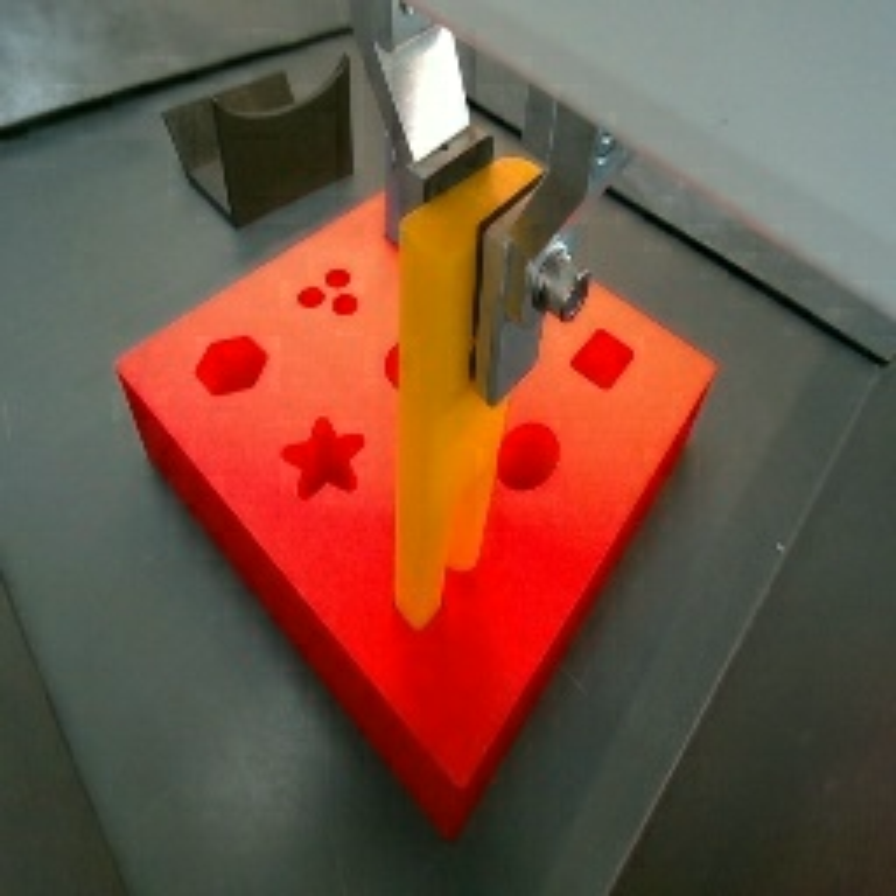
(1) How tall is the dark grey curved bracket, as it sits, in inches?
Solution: 2.6
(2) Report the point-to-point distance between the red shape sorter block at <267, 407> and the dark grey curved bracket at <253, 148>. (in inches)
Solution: 8.7
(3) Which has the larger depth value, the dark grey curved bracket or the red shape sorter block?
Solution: dark grey curved bracket
